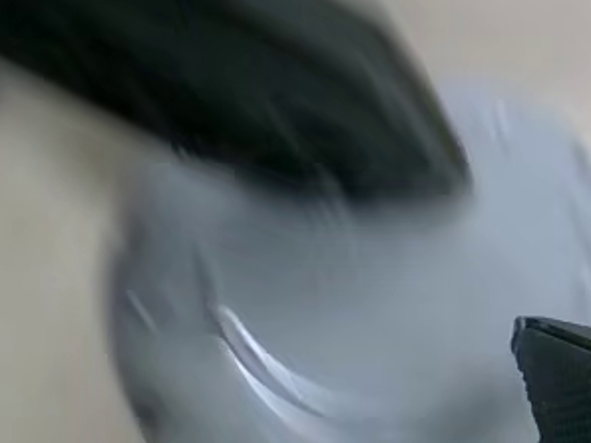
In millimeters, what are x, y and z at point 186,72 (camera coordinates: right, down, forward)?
(-15, -20, 106)

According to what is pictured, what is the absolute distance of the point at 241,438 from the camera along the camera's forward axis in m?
0.12

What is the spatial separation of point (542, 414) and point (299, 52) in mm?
56

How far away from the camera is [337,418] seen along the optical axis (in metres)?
0.12

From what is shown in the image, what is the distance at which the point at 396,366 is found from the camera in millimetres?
126

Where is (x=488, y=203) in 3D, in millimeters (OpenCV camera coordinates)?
(33, -3, 144)

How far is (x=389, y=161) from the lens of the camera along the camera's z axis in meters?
0.12

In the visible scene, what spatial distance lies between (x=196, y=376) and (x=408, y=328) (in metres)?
0.04

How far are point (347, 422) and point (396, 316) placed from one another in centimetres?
1.9

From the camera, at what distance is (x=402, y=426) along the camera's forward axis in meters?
0.12

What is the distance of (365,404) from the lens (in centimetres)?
12.4

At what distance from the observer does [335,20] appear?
0.369ft

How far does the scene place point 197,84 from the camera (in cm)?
10.7

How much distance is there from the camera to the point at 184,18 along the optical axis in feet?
0.34

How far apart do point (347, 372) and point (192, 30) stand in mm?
58

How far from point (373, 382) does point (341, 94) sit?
0.148 ft

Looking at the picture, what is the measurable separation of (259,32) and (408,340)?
0.179ft

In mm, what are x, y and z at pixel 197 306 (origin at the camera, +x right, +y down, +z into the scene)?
(-16, 14, 127)
